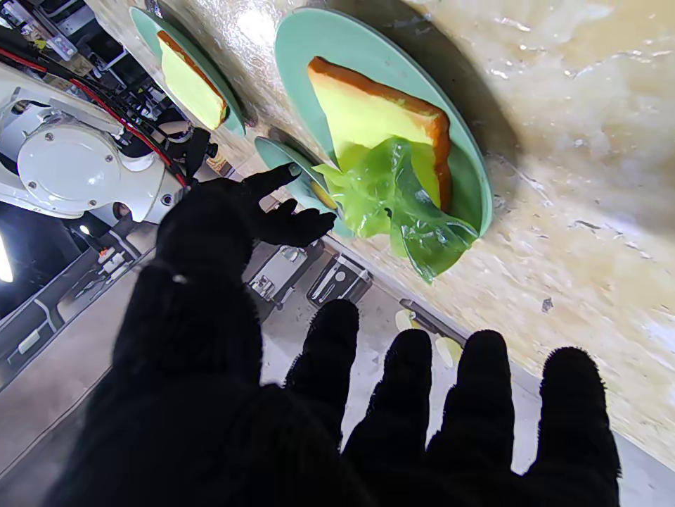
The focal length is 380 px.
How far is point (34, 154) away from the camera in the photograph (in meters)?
0.34

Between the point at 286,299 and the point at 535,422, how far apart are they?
0.46 m

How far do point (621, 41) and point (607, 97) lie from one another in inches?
0.86

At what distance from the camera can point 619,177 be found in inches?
6.12

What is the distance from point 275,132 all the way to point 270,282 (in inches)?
14.73

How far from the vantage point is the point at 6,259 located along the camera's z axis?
3.23m

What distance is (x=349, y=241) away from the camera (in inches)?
25.48

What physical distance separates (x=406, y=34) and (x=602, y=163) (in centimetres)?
10.8

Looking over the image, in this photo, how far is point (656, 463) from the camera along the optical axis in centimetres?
39.5

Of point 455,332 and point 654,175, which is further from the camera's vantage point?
point 455,332

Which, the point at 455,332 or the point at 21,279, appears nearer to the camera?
the point at 455,332

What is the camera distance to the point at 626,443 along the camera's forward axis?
0.42 metres

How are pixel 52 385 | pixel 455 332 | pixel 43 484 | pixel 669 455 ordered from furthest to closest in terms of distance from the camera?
pixel 52 385
pixel 43 484
pixel 455 332
pixel 669 455

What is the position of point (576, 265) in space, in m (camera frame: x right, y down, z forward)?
(0.146, 0.008, 0.225)

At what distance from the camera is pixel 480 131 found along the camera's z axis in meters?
0.20

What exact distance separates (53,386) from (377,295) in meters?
0.68

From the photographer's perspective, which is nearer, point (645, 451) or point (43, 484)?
point (645, 451)

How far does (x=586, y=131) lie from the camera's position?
15.2cm

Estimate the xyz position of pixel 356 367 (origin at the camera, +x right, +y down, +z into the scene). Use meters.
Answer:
(0.032, 0.187, 0.630)

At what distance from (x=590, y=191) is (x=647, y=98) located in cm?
5.7

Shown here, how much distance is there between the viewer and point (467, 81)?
17.9 centimetres

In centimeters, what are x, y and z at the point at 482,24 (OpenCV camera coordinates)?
(5.8, -9.1, 15.0)

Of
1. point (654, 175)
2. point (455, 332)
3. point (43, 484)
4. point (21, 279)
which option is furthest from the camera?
point (21, 279)
